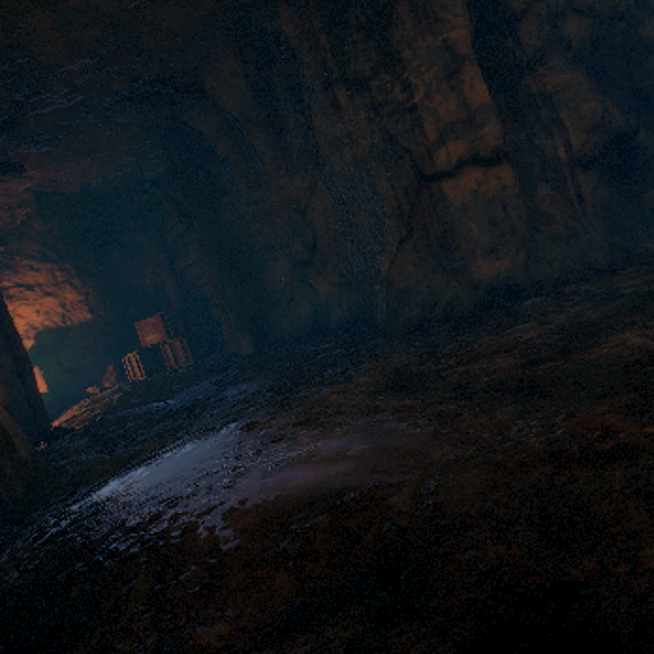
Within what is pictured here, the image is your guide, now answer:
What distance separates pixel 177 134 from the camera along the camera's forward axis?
11.3m

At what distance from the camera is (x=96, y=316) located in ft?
45.4

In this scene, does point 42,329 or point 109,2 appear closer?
point 109,2

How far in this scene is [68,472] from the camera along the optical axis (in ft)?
17.0

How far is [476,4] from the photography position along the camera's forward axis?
7.77m

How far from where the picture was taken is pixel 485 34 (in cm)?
789

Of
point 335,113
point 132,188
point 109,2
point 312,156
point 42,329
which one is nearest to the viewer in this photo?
point 109,2

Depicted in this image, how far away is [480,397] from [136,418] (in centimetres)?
524

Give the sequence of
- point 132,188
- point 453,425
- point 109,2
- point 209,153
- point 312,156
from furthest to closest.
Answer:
1. point 132,188
2. point 209,153
3. point 312,156
4. point 109,2
5. point 453,425

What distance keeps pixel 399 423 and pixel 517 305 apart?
3463mm

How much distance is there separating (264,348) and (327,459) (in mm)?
8706

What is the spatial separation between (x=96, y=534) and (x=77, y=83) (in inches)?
274

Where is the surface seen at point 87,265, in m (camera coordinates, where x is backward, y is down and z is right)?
(-13.85, -1.41, -5.45)

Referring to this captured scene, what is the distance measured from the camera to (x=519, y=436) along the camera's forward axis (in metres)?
2.75

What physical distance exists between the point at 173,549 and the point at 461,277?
200 inches

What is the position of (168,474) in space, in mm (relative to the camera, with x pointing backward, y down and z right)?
(-3692, 889, -955)

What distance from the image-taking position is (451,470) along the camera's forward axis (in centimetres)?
261

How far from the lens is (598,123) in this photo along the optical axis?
7.51 meters

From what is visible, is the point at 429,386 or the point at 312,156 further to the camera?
the point at 312,156

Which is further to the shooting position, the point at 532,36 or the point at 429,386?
the point at 532,36

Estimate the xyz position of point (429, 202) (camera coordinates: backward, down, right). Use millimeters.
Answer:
(-6866, -1445, 1189)

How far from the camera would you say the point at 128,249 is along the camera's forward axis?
1461cm

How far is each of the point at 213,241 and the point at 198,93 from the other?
315 centimetres
